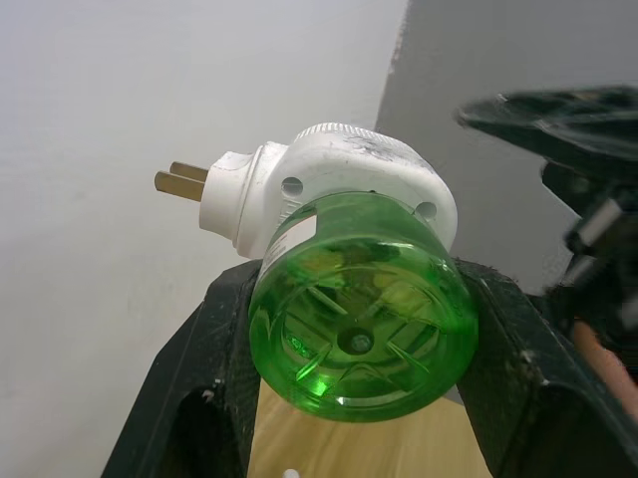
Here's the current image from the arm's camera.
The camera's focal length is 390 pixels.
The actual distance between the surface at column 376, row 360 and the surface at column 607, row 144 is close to 9 cm.
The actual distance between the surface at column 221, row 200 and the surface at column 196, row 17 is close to 24 cm.
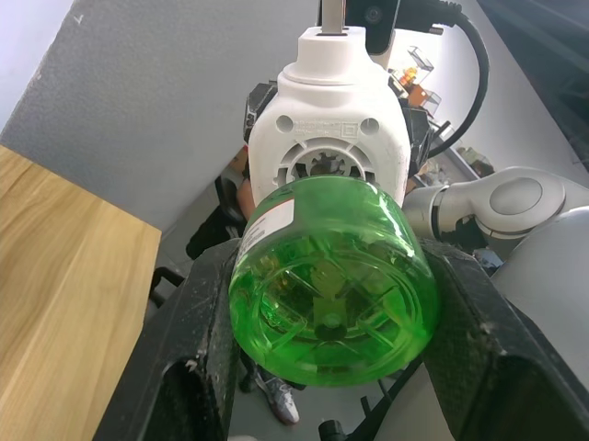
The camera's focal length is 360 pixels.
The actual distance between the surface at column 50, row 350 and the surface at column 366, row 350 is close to 35 cm.
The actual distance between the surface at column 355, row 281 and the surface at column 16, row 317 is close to 38 cm.
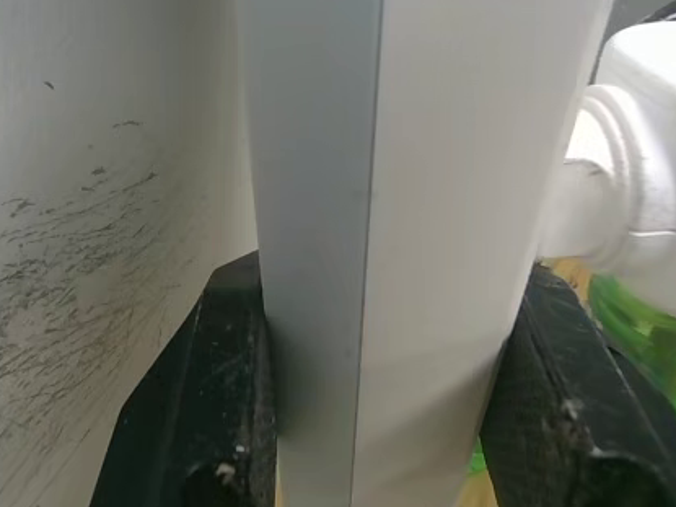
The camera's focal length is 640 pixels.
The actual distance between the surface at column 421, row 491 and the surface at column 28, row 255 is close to 7 cm.
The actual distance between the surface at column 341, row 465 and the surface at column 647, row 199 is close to 6 cm.
